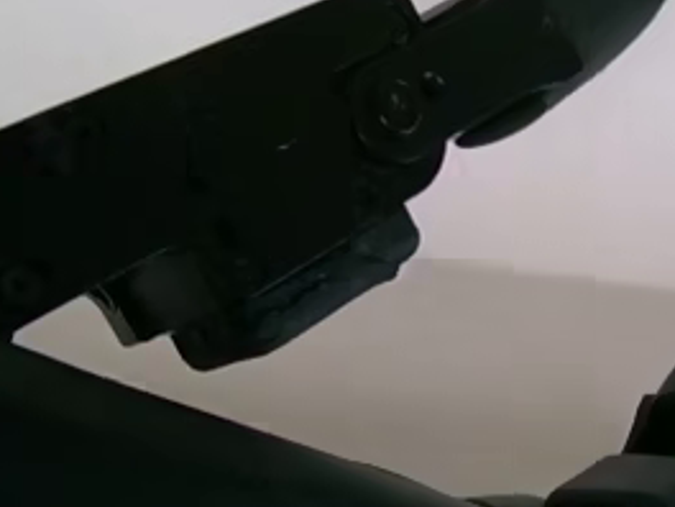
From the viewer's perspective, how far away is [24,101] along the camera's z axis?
50.8cm

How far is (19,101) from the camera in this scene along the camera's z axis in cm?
50.9

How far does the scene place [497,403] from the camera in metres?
1.00

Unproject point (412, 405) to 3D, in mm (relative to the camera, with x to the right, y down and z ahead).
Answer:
(76, 153, 1010)

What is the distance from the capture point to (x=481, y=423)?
1.01 m

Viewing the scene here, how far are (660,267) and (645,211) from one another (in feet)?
0.43

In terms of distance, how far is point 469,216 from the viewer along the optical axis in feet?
2.07

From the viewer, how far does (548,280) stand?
29.95 inches

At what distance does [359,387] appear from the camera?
39.71 inches

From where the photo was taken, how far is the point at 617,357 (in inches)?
35.30

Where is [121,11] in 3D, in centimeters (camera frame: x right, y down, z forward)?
(-8.1, -9.3, 41.7)

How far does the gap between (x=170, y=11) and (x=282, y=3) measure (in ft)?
0.15

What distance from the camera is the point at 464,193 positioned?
588mm

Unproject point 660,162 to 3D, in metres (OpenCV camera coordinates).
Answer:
(0.171, -0.049, 0.519)
